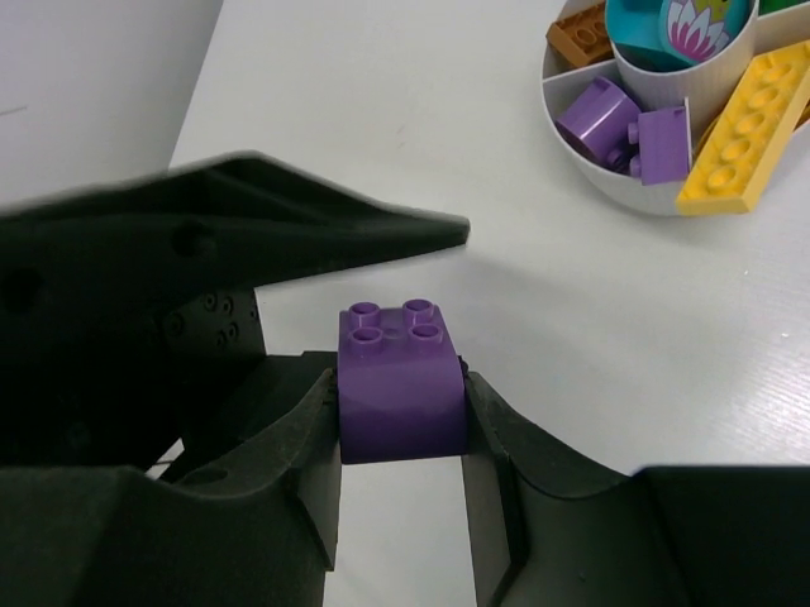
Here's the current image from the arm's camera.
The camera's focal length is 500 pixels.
**The stored purple brick at column 400, row 380 width?**
3 cm.

